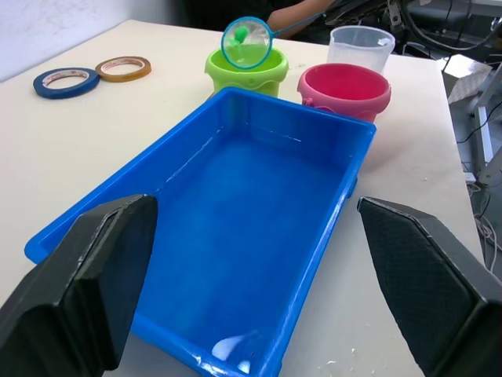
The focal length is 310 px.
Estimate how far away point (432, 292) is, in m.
0.065
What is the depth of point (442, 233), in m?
0.069
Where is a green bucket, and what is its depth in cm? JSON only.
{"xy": [262, 78], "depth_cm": 36.7}
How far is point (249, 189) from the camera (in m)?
0.321
